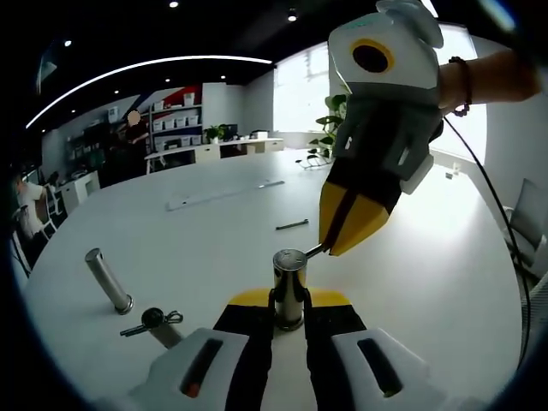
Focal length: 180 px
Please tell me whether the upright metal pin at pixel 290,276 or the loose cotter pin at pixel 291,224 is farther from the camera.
The loose cotter pin.
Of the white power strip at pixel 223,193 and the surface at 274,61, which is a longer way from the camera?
The surface at 274,61.
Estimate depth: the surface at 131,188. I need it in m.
0.483 m.
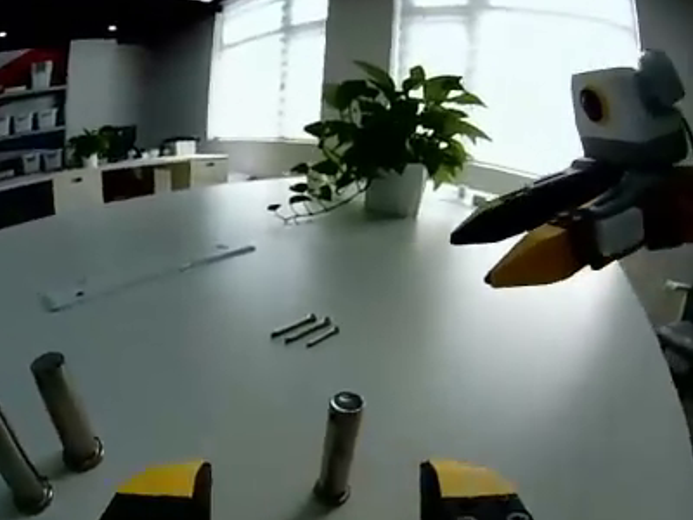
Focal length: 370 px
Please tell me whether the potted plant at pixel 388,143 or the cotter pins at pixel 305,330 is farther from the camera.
The potted plant.
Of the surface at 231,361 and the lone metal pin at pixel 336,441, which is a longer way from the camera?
The surface at 231,361.
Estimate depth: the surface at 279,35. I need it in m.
3.325 m.
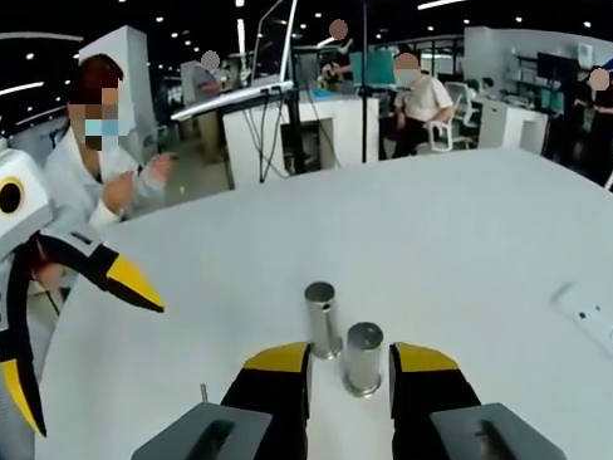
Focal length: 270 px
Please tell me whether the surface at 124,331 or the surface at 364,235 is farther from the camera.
The surface at 364,235.
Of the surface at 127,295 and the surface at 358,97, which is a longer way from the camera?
The surface at 358,97.
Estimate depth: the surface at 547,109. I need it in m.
2.113 m.
